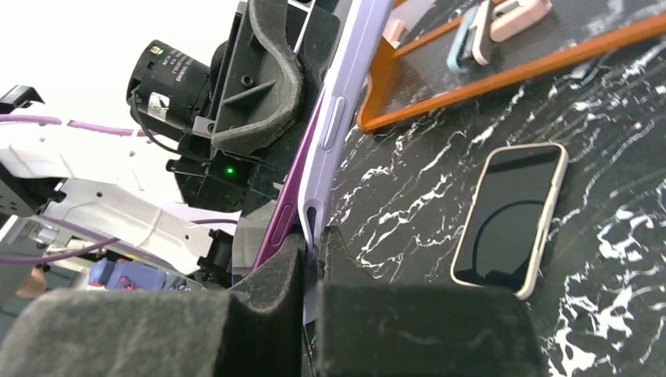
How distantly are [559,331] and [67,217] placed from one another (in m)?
0.520

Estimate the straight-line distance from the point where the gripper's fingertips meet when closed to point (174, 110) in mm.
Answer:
165

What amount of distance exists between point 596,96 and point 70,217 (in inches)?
23.21

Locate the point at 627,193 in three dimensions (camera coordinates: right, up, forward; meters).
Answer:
(0.227, -0.001, 0.260)

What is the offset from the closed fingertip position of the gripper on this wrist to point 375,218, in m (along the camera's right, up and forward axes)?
(0.066, -0.020, 0.327)

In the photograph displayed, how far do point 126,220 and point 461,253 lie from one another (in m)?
0.413

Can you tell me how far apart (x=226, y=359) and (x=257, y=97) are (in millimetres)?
154

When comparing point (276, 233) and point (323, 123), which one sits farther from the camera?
point (276, 233)

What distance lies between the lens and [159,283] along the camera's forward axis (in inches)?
40.70

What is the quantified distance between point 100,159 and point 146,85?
128 millimetres

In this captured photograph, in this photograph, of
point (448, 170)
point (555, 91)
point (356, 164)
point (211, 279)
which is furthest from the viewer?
point (356, 164)

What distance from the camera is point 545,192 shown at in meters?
0.302

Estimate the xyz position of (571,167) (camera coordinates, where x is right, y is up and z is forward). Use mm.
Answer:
(214, 22, 304)

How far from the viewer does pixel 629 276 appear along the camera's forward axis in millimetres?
234

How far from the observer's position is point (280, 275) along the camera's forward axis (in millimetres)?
88

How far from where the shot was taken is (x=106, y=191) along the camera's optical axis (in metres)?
0.424

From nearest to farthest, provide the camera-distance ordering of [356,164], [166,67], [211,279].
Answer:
1. [166,67]
2. [211,279]
3. [356,164]

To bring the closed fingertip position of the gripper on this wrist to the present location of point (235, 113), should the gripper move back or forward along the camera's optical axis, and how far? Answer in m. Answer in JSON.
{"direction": "forward", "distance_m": 0.031}

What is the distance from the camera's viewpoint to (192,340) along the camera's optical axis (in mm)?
31

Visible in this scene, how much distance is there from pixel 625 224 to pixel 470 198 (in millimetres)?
140

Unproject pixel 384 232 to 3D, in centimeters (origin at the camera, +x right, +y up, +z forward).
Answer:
(6.7, -5.4, 44.8)

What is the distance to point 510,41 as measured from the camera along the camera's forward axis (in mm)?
429

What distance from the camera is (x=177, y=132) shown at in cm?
27.3

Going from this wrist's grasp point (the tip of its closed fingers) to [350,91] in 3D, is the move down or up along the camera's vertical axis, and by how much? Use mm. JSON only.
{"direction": "up", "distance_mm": 50}

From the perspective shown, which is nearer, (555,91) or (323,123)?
(323,123)

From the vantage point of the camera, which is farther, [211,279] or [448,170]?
[211,279]

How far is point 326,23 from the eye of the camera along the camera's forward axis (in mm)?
193
